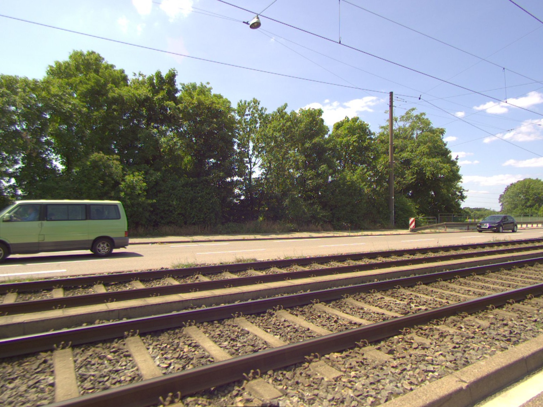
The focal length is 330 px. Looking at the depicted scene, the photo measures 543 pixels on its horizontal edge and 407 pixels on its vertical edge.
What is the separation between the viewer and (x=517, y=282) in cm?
693

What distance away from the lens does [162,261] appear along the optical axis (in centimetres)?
952

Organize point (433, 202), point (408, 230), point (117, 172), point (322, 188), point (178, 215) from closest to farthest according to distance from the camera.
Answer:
point (117, 172)
point (178, 215)
point (408, 230)
point (322, 188)
point (433, 202)

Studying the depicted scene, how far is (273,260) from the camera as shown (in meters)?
8.53

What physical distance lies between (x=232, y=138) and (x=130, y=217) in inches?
634

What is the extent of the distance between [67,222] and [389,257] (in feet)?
33.1

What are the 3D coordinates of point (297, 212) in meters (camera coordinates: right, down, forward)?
(2.02, 0.70, 26.08)

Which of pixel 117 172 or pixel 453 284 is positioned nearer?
pixel 453 284

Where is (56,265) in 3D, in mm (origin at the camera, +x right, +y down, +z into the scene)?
(-5625, 1563, 8445)

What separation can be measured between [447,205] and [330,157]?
22.8 meters

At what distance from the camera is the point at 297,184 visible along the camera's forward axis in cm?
2966

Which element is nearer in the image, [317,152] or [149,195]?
[149,195]

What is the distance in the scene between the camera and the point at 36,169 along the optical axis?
17.9m

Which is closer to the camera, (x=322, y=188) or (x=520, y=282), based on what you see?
(x=520, y=282)

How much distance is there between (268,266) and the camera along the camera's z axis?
8.29 metres

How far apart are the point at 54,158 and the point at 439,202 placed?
141 ft

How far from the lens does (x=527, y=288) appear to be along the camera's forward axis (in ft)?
19.7

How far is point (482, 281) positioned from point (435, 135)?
30113mm

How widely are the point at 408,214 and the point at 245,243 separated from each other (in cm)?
2139

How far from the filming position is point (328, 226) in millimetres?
27068

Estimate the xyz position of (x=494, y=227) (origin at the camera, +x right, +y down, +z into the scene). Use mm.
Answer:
(17891, 1832, 27907)

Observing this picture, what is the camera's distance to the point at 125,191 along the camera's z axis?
1931 centimetres

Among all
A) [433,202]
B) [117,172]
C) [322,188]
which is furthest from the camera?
[433,202]
